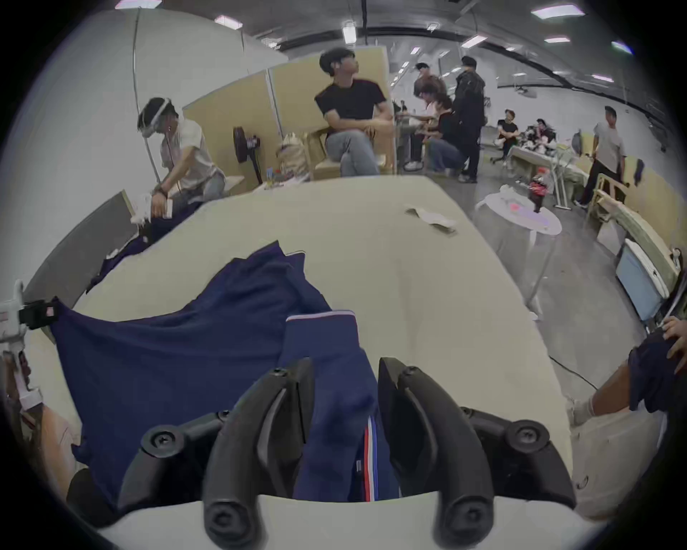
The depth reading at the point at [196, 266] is 429 mm.
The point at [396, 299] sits 287 mm from the camera.
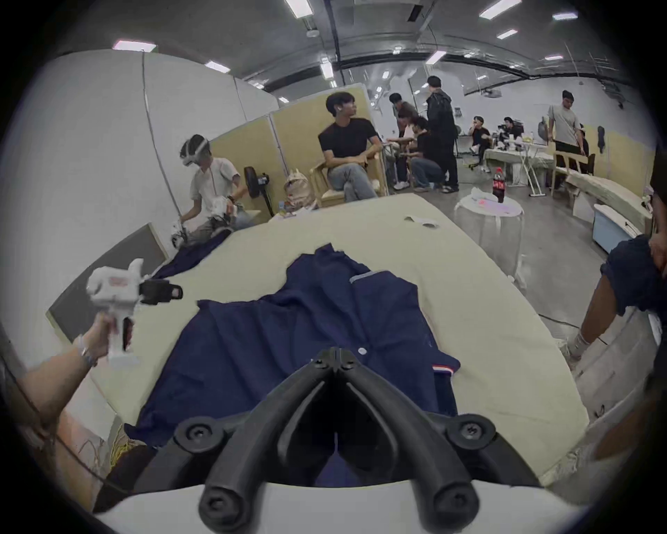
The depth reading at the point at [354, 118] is 1374 mm.
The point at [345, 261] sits 489 mm from the camera.
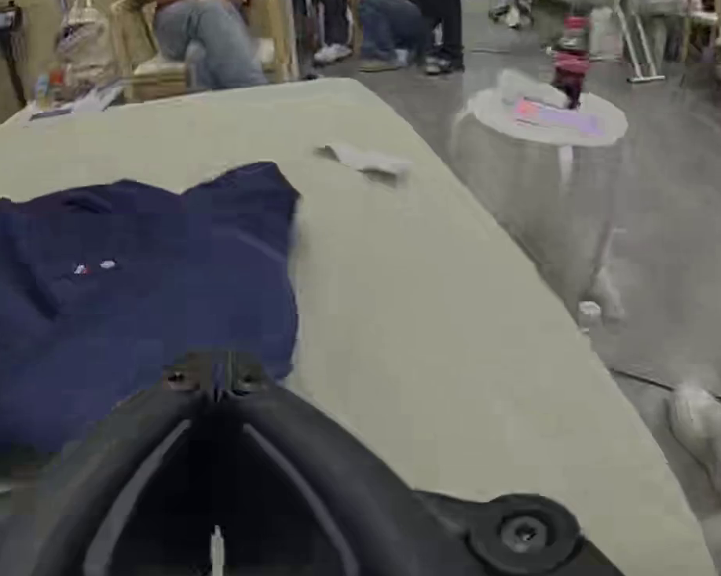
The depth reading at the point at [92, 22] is 1306 mm.
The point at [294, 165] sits 569 mm from the camera.
